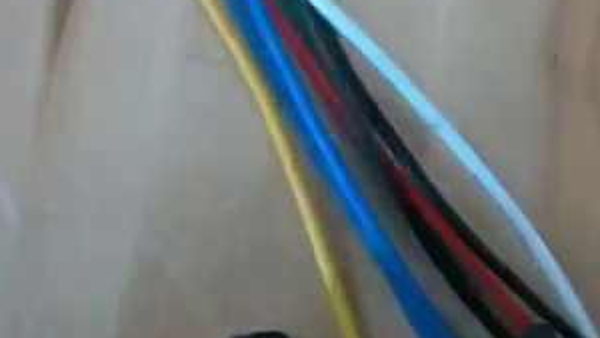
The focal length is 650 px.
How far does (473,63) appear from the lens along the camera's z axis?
9.6cm

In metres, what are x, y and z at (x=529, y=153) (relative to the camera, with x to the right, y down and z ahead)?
(0.034, -0.002, 0.096)

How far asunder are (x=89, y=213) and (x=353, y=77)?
0.134ft

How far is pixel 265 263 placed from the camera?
89mm

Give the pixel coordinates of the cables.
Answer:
[335, 139]

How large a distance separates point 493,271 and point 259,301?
0.034 m

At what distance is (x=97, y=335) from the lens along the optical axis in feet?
0.284

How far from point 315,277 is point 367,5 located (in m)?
0.039

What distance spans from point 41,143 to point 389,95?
0.048m

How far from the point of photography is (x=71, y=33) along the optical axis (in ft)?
0.296

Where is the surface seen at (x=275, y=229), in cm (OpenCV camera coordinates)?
(-0.3, 0.8, 9.0)

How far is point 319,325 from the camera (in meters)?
0.089

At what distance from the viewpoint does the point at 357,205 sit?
3.53 inches

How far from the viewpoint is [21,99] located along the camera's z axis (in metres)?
0.088

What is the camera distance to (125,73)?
90 millimetres
